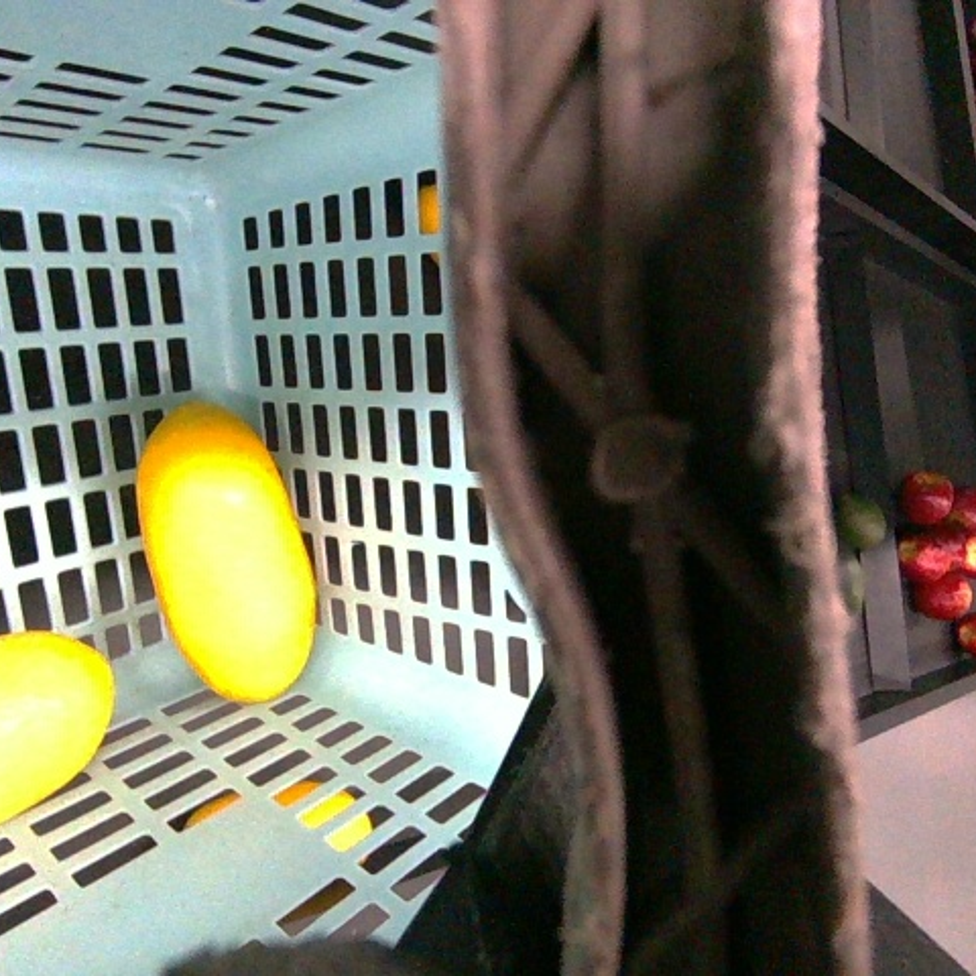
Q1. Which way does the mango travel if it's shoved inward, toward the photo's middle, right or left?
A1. right

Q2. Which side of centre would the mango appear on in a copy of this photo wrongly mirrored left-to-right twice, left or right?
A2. left

